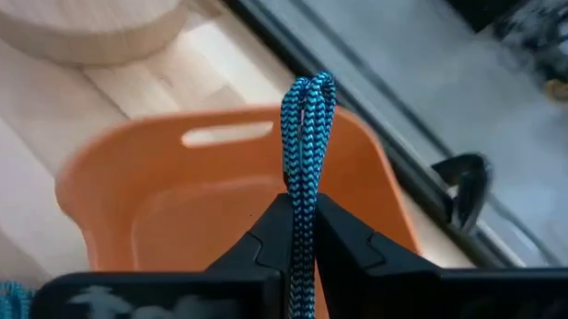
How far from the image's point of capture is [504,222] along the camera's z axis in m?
1.318

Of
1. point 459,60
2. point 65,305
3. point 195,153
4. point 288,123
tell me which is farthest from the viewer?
point 459,60

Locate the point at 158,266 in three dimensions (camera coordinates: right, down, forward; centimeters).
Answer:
(-7.2, 6.2, 17.1)

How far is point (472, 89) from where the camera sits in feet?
5.296

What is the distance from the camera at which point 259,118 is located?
0.493ft

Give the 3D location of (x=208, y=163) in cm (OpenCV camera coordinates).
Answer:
(-4.4, 0.2, 17.3)

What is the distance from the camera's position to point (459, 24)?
182.9 centimetres

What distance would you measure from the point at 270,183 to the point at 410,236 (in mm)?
96

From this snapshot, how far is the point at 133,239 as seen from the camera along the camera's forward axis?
0.558 ft

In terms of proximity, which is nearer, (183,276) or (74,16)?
(183,276)

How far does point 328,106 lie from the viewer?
10.9 cm

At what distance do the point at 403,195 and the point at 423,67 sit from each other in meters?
1.497

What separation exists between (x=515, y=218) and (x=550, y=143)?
68.6cm

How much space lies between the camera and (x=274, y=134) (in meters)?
0.166

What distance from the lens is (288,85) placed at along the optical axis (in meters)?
0.256

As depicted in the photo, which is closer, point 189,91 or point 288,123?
point 288,123

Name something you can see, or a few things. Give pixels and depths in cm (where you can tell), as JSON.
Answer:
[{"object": "orange bin", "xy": [171, 202], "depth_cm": 18.6}, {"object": "folded teal cable", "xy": [306, 143]}]
